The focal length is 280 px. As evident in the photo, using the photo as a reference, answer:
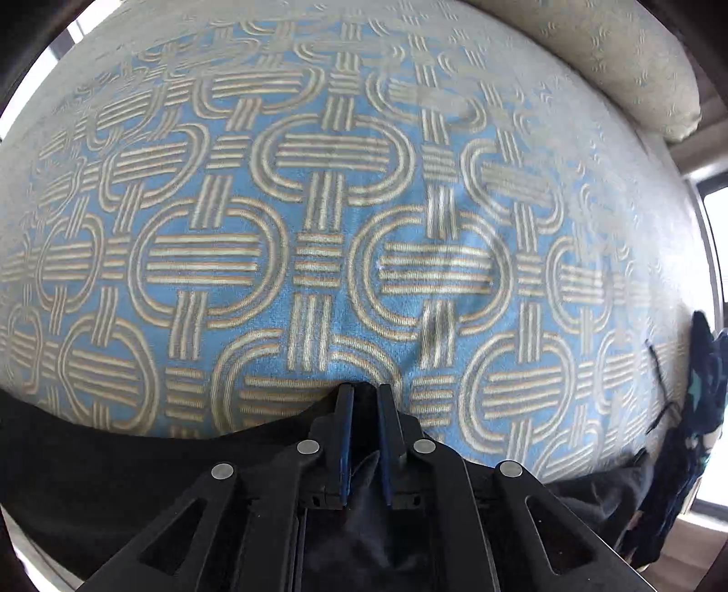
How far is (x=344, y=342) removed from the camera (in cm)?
10.5

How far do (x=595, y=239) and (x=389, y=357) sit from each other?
0.510 feet

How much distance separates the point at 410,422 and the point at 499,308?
0.211 feet

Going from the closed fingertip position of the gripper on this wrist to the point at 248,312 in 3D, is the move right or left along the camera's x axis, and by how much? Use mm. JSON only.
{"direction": "left", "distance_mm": 45}

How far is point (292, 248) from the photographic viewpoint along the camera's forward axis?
0.102 metres

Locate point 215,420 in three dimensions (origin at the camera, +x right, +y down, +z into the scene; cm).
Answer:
(-6.0, 4.2, 9.4)

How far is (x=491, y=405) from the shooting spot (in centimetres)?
11.0

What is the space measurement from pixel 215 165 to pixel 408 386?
12.5cm

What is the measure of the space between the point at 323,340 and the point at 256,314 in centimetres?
2.7

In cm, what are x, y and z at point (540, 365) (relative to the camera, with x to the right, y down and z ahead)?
(8.4, 2.5, 11.6)

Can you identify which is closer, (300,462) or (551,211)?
(300,462)

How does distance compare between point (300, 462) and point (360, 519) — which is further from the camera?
point (360, 519)

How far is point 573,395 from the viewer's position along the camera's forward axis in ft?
0.391

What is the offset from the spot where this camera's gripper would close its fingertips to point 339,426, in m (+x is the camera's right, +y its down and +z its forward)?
(-0.010, -0.001, -0.045)

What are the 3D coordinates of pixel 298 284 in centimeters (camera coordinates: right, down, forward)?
(-2.6, -1.1, 10.3)

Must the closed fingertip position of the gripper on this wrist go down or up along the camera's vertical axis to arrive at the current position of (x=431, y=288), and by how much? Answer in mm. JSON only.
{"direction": "up", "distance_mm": 47}

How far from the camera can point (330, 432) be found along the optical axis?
0.083m

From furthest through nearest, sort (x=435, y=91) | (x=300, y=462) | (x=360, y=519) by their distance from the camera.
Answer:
(x=435, y=91), (x=360, y=519), (x=300, y=462)

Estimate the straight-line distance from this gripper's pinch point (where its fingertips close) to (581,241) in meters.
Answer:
0.152

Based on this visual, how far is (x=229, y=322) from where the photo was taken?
9.7 centimetres

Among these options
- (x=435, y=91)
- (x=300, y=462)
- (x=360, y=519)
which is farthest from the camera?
(x=435, y=91)

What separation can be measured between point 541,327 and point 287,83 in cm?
17.8

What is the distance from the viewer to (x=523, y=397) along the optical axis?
0.113 meters

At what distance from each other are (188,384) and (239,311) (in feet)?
0.122

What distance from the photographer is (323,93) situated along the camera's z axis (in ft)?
0.358

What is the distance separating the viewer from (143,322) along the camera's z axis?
0.289ft

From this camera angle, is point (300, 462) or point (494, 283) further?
point (494, 283)
